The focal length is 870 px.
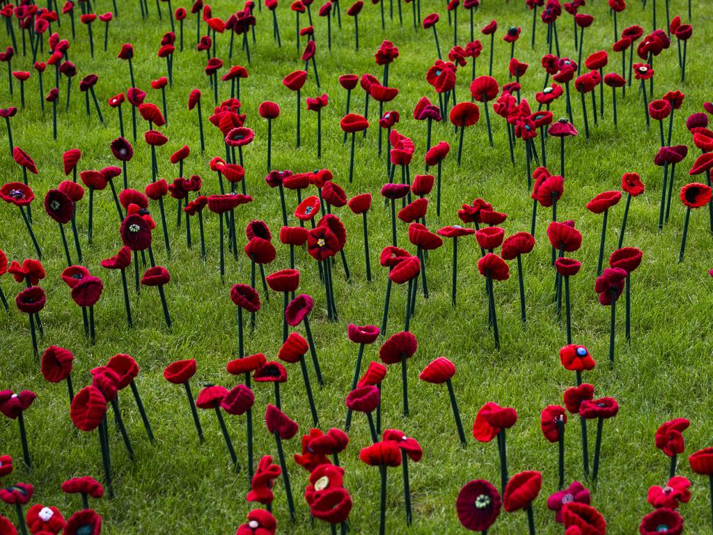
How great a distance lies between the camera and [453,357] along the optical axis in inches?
163

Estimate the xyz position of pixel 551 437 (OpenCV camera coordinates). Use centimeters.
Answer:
(69, 61, 308)

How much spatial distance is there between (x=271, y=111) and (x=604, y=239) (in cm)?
218

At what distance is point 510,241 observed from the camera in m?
3.89

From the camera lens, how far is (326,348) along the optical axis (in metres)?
4.22

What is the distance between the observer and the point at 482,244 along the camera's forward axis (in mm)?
3941

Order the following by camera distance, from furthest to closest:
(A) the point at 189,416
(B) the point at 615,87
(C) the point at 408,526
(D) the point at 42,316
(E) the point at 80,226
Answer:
(B) the point at 615,87, (E) the point at 80,226, (D) the point at 42,316, (A) the point at 189,416, (C) the point at 408,526

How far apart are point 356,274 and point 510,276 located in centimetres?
86

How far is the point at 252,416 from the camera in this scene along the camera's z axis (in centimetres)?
378

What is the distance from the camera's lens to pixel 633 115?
21.4 ft

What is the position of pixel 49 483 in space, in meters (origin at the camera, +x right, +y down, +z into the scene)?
(-1.21, 0.85, 3.40)

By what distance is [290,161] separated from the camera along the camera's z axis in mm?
6035

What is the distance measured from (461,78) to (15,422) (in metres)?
4.95

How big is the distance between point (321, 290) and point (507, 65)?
3.75 metres

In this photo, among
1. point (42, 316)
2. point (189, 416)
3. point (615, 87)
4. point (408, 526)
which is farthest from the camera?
point (615, 87)

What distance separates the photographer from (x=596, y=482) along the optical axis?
10.9ft

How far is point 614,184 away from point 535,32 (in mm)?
3148

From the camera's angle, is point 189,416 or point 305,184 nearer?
point 189,416

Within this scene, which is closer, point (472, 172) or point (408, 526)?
point (408, 526)

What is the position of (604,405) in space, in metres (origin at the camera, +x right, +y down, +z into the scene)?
(0.85, 0.48, 2.99)

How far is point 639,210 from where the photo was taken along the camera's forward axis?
534cm

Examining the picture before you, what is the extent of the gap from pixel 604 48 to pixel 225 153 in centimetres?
382

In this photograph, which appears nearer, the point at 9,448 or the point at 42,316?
the point at 9,448
